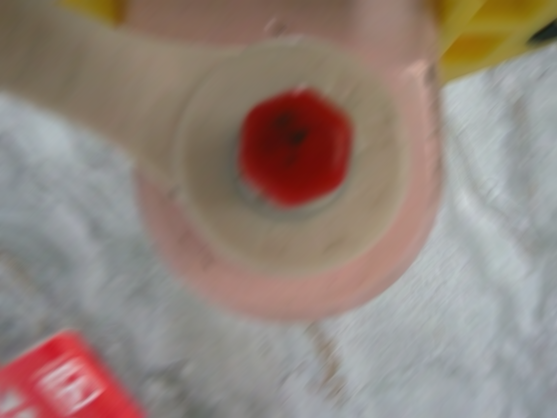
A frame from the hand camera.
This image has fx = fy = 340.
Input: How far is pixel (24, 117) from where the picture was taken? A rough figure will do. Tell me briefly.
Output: Looks like 142 mm.
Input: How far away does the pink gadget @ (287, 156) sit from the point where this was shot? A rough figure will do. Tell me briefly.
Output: Maybe 50 mm.
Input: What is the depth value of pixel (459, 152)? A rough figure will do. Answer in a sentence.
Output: Its depth is about 175 mm.
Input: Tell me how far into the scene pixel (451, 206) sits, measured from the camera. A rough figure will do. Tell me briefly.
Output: 180 mm.
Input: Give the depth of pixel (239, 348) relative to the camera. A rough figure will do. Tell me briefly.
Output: 178 mm from the camera.
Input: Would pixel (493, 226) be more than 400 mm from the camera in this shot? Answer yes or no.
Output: No.
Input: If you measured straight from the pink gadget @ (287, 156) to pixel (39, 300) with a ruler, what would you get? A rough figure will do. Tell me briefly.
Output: Approximately 164 mm.
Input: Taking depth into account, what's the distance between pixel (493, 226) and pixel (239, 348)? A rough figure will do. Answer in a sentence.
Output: It's about 154 mm.
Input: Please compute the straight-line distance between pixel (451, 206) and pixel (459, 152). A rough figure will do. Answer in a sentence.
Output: I get 28 mm.
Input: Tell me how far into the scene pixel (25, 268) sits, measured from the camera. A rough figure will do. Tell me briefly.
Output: 154 mm, roughly.
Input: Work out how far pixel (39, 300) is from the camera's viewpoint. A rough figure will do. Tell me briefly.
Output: 157 mm from the camera.
